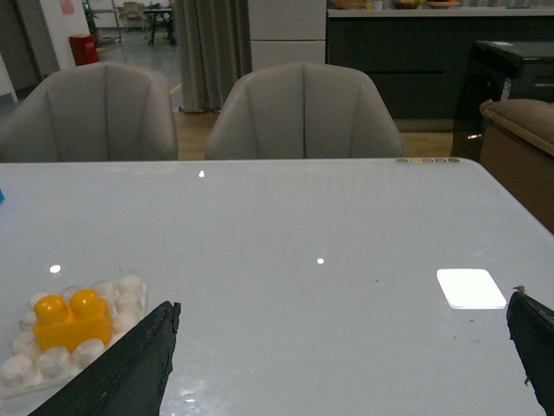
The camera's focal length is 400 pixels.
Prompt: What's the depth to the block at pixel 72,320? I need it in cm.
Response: around 38.3 centimeters

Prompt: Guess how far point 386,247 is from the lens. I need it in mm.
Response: around 581 millimeters

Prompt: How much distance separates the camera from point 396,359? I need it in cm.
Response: around 40.0 centimeters

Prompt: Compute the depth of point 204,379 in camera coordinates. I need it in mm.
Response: around 388 millimeters

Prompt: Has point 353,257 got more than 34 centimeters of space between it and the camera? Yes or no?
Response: yes

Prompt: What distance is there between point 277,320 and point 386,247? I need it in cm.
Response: around 21.5 centimeters

